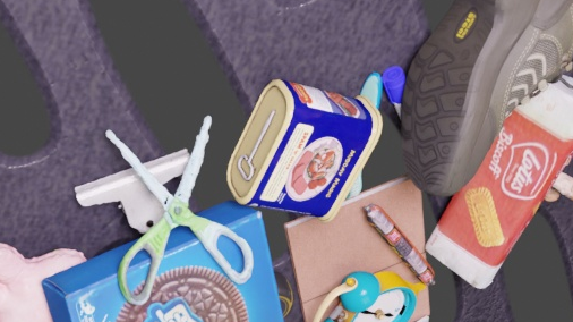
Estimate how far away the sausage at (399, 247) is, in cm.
103.7
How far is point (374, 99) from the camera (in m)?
0.929
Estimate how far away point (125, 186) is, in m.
0.856
